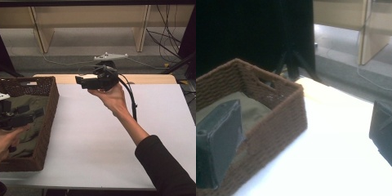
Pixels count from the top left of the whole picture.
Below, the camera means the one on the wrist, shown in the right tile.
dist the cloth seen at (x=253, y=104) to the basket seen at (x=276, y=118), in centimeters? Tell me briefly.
It comes to 13.9 cm.
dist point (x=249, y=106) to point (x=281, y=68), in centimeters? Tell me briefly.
It comes to 119.6 cm.
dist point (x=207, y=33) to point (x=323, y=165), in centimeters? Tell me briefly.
It comes to 108.9 cm.
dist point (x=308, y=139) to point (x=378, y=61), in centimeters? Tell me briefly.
It comes to 168.3 cm.
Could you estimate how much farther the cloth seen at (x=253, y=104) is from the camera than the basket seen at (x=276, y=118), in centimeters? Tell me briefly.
By about 11.8 cm.
